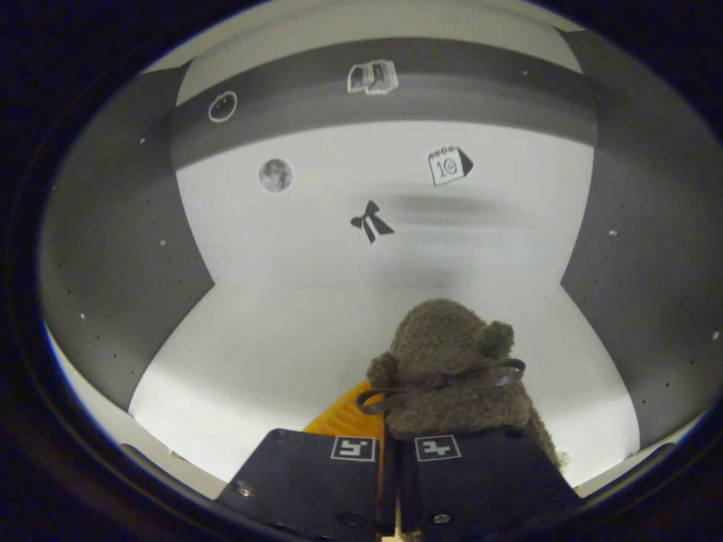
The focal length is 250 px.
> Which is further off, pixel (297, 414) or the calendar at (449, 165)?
The calendar at (449, 165)
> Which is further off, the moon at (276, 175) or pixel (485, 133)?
The moon at (276, 175)
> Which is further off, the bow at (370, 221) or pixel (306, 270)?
Pixel (306, 270)
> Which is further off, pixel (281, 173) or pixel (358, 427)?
Pixel (281, 173)
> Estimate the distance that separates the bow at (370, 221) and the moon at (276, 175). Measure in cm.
11.2 centimetres
